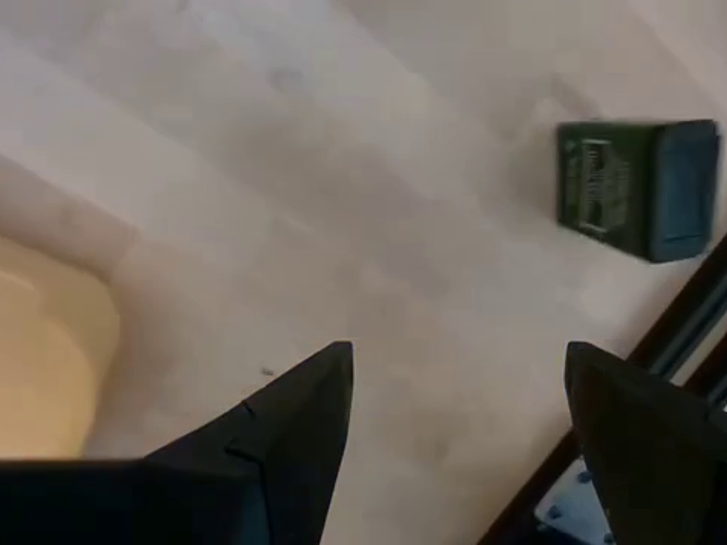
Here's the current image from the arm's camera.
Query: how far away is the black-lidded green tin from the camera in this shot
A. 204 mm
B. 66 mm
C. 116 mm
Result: A
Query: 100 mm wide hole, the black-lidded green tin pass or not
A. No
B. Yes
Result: B
